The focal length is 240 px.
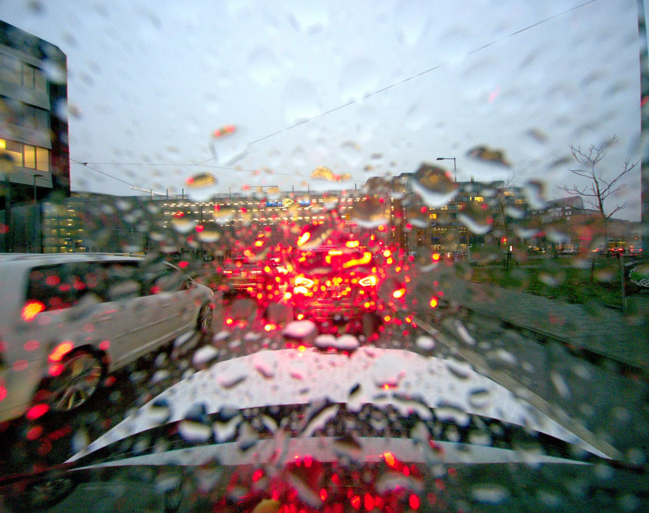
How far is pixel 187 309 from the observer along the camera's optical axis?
174 inches

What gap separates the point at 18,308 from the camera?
2026 millimetres

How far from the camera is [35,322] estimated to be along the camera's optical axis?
214 cm

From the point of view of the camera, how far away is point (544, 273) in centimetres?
1300

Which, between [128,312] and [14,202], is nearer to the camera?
[128,312]

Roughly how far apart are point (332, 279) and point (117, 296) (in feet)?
10.7

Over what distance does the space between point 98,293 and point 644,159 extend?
9.71 meters

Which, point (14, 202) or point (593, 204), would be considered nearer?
point (593, 204)

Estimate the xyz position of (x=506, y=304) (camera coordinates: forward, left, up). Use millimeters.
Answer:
(6514, -4771, -1315)

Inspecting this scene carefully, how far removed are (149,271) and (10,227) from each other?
27.1 metres

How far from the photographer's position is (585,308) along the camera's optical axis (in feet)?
18.6

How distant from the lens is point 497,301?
6.99 metres

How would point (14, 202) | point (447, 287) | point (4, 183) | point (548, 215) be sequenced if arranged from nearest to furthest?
point (447, 287) → point (14, 202) → point (4, 183) → point (548, 215)

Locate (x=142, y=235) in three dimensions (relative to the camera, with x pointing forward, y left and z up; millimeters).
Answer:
(38357, 29474, 3087)

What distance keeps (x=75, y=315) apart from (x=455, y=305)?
8.06 meters

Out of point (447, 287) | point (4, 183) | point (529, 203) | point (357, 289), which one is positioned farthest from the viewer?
point (4, 183)

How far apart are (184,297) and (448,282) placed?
35.0 feet

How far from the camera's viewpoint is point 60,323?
7.64ft

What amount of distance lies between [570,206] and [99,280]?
13.2 meters

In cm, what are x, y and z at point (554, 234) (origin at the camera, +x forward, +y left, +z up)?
(3223, -2997, 265)

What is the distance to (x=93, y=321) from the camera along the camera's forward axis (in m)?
2.63

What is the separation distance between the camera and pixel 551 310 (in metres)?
5.67
